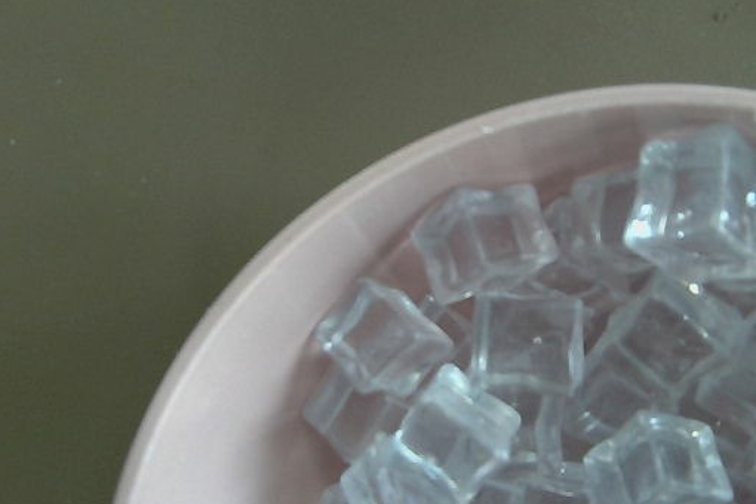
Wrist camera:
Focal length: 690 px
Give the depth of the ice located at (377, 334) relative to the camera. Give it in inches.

About 6.6 in

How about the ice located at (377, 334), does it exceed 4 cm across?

Nope

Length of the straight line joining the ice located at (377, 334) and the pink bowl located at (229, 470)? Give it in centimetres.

About 4.5 cm

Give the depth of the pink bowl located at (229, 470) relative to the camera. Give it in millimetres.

About 156 mm

